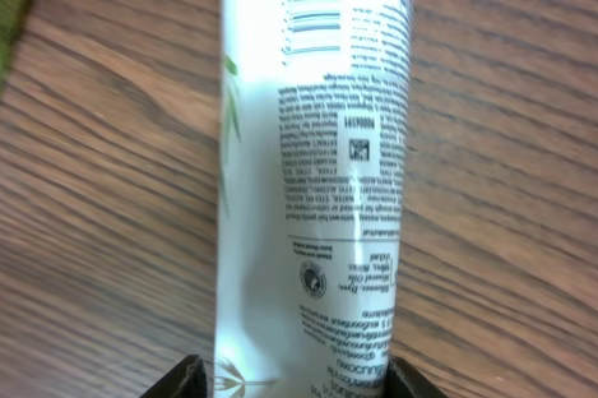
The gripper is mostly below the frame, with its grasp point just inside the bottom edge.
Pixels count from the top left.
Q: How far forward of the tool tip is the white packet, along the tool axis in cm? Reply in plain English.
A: Ignoring sideways offset, the white packet is ahead of the fingertips along the gripper's axis by 2.1 cm.
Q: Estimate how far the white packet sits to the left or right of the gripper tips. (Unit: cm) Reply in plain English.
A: Lining my fingers up with the white packet takes a sideways move of 0.5 cm to the right.
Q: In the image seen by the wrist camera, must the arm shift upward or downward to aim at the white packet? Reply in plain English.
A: In the wrist camera image, pointing straight at the white packet requires the gripper to move up.
